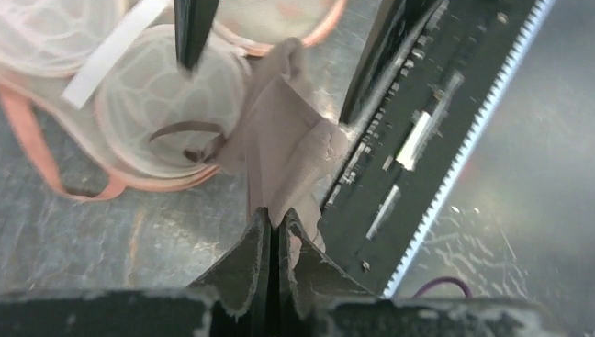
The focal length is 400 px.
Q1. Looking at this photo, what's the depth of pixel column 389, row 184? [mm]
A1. 475

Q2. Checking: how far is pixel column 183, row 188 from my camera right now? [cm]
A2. 39.1

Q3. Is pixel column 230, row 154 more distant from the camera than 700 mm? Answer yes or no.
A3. No.

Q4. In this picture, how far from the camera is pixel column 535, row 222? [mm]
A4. 526

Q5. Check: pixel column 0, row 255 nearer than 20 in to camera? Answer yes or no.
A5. Yes.

